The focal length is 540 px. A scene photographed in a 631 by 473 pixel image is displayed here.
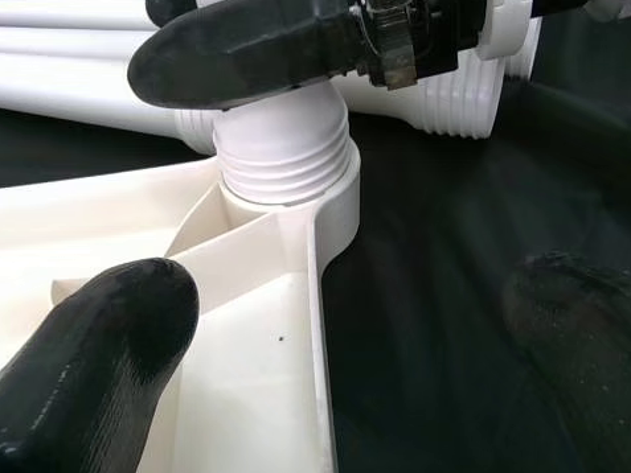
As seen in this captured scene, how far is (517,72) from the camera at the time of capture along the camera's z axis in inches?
10.29

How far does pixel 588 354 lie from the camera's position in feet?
0.256

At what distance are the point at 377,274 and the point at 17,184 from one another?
0.616ft

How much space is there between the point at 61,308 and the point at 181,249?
0.113 m

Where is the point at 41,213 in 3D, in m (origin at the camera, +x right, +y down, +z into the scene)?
(-0.109, -0.009, 0.212)

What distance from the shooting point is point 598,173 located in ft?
0.805

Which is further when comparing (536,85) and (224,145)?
(536,85)

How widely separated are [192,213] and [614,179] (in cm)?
18.6

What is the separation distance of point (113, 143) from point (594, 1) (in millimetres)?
225

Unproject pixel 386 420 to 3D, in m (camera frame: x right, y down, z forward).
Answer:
(0.023, 0.059, 0.171)

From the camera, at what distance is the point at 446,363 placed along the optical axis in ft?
0.604

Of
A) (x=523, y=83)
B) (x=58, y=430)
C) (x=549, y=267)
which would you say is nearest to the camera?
(x=58, y=430)

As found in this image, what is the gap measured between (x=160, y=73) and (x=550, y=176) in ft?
0.598

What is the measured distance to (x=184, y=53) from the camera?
13.7cm

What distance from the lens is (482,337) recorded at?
0.191 m

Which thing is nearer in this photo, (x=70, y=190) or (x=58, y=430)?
(x=58, y=430)

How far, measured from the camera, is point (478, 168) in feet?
0.835

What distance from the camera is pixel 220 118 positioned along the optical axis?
0.175 meters

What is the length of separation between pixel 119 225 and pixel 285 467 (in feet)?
0.395

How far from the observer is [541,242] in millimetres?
218

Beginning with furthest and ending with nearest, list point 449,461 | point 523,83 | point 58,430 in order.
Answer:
point 523,83 → point 449,461 → point 58,430

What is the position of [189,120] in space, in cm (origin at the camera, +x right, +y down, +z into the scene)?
(-5.4, -4.9, 23.0)

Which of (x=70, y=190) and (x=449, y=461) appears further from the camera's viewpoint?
(x=70, y=190)
